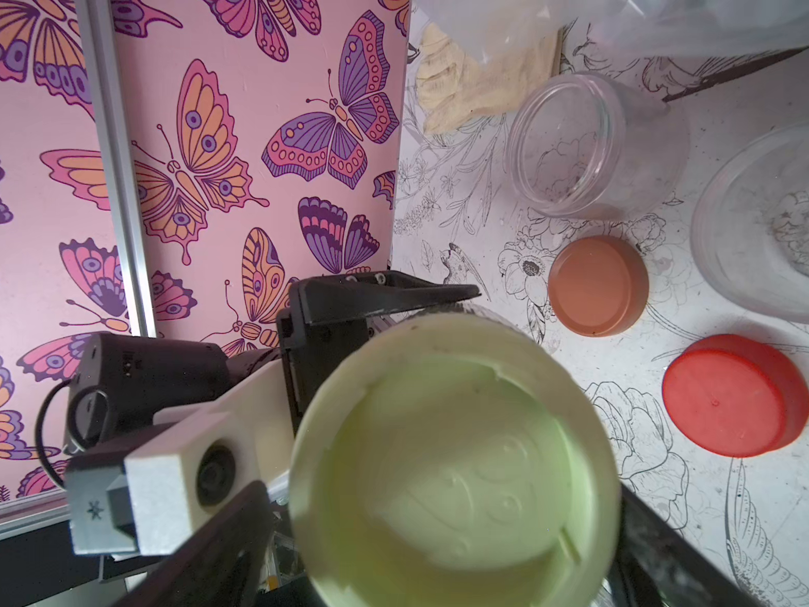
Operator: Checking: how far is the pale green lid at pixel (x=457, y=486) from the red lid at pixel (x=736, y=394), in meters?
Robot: Around 0.221 meters
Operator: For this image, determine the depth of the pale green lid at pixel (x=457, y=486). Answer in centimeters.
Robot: Around 8.5 centimeters
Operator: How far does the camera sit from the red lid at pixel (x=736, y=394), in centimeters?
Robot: Around 21.3 centimeters
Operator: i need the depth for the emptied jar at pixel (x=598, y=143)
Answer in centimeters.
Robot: Around 19.8 centimeters
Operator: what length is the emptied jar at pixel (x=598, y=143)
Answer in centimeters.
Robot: Around 12.8 centimeters
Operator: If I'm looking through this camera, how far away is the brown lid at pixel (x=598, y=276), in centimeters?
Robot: Around 29.4 centimeters
